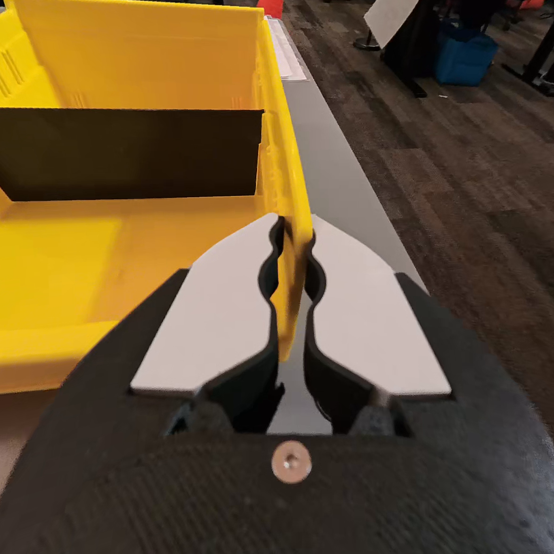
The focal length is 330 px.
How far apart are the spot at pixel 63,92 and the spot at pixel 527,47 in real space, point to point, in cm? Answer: 407.5 cm
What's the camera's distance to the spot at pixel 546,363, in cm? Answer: 95.8 cm
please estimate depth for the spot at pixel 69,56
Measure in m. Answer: 0.281 m
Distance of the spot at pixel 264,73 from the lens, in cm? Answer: 21.8 cm
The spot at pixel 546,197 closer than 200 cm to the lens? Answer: yes
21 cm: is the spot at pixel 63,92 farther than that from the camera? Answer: yes
